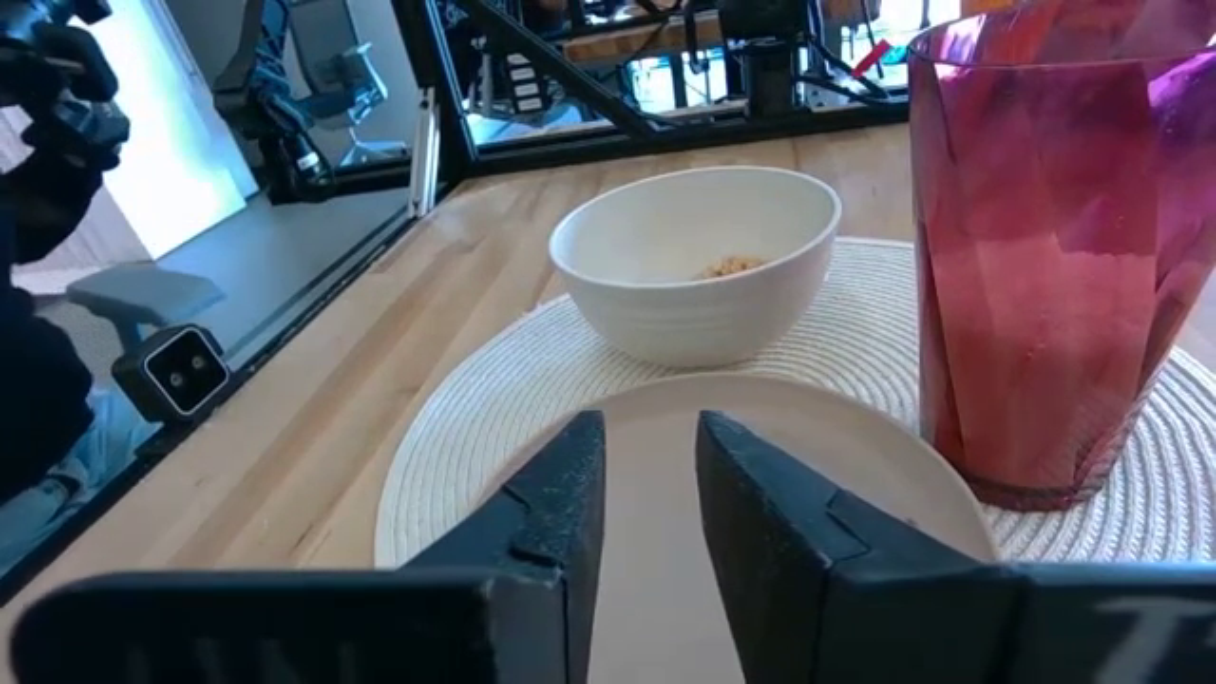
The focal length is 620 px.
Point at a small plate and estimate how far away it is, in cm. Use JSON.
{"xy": [660, 643], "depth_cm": 20.5}
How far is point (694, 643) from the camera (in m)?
0.203
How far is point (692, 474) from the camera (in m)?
0.265
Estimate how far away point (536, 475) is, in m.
0.079
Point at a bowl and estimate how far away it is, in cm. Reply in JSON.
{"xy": [635, 244], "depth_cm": 38.4}
